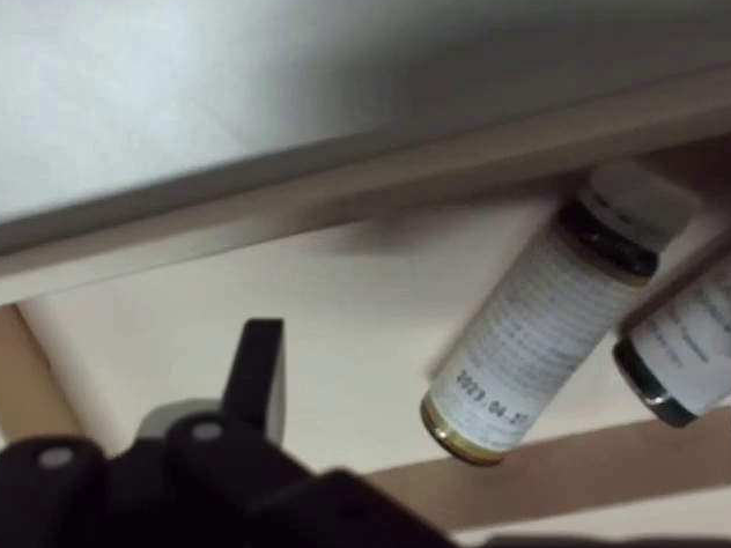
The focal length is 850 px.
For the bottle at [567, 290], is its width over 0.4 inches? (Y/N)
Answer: Y
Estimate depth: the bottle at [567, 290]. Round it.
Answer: Maybe 18 centimetres.
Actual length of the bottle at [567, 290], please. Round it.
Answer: I make the bottle at [567, 290] about 8 centimetres.
